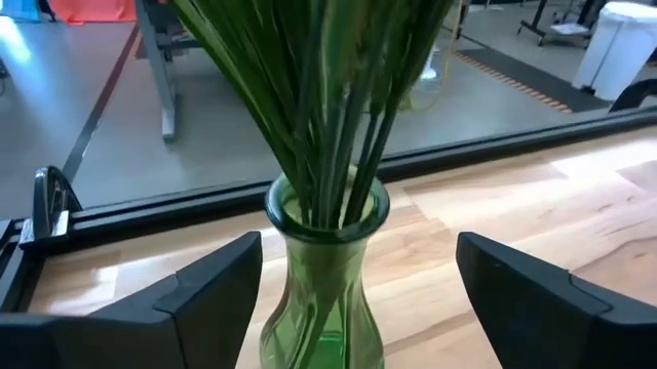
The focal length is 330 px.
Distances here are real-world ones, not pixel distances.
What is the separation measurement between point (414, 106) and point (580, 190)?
212.0cm

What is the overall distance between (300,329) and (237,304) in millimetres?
46

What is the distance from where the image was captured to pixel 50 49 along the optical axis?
300.3cm

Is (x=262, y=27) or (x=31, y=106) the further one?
(x=31, y=106)

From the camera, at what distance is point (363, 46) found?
72 mm

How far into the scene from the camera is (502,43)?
11.936 feet

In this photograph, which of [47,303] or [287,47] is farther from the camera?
[47,303]

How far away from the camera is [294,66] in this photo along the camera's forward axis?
0.074 metres

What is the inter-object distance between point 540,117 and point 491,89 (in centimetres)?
49.1

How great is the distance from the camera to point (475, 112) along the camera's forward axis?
2343mm

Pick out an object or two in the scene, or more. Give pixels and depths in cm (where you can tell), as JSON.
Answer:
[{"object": "black frame rail", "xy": [155, 209], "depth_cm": 25.1}, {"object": "green glass vase", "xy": [326, 257]}]

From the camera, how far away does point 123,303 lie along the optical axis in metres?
0.061

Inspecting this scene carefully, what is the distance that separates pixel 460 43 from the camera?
11.850 feet

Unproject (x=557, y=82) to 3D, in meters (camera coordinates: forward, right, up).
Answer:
(2.833, 1.949, 0.906)

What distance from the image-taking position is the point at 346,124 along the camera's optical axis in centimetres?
8.2

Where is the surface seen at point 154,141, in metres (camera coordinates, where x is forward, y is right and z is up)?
(1.900, -1.017, 0.263)

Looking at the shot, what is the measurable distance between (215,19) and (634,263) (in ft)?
1.045

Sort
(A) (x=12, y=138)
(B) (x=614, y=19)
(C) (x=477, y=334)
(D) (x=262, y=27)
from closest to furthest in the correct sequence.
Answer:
(D) (x=262, y=27) < (C) (x=477, y=334) < (A) (x=12, y=138) < (B) (x=614, y=19)
